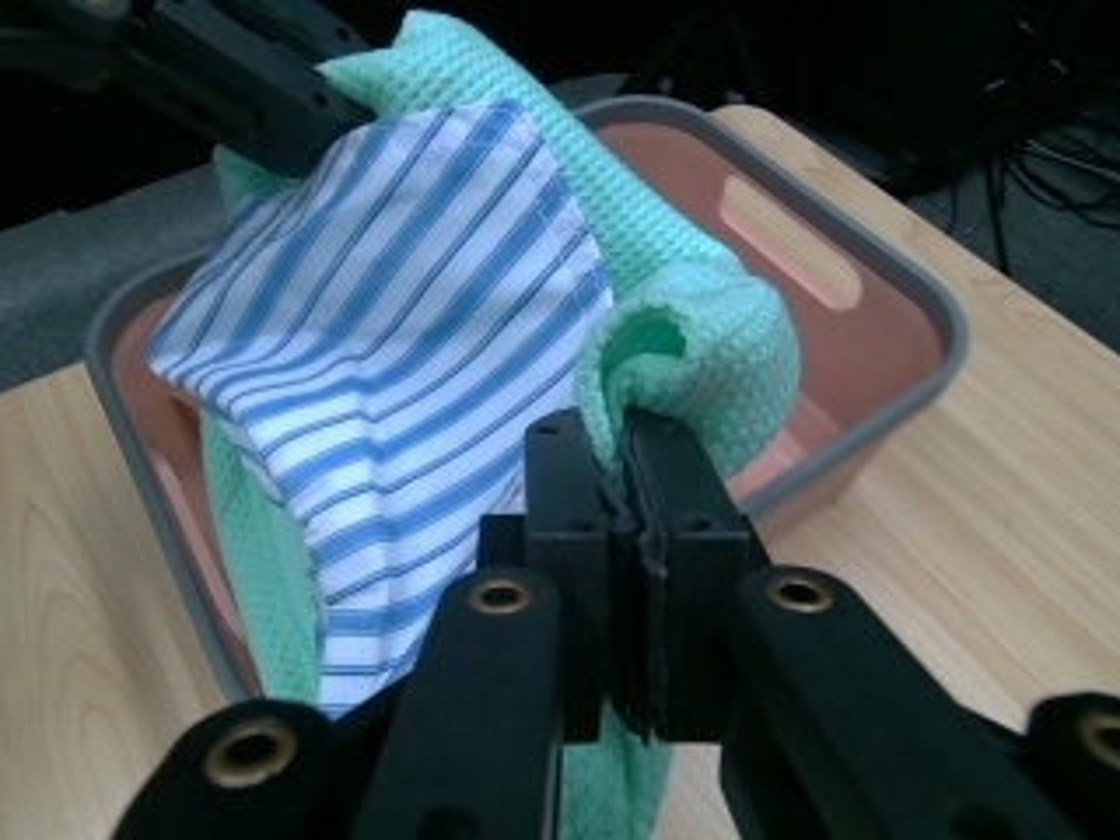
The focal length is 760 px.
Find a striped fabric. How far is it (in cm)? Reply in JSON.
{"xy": [390, 306], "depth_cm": 13.4}
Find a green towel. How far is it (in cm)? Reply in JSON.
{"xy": [687, 355], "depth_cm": 11.2}
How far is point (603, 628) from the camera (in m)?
0.08
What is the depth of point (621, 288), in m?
0.15
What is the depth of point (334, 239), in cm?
12.6
